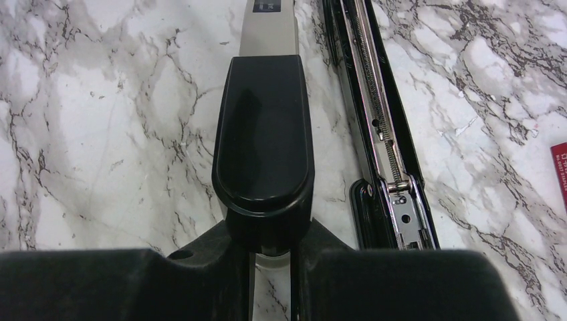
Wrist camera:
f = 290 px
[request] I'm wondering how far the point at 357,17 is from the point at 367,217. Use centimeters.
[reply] 10.7 centimeters
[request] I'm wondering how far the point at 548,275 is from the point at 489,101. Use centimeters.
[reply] 9.5 centimeters
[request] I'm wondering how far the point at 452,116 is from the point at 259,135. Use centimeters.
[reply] 13.6 centimeters
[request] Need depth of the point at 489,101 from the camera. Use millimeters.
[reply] 166 millimeters
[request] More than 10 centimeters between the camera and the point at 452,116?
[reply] yes
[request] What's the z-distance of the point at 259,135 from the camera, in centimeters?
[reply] 8.2 centimeters
